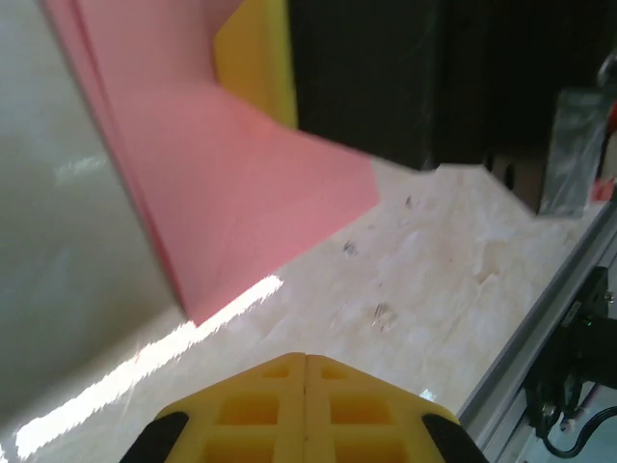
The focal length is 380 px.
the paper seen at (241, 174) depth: 13 cm.
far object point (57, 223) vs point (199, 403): Point (57, 223).
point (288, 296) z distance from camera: 14 cm.
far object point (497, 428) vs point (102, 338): Point (497, 428).
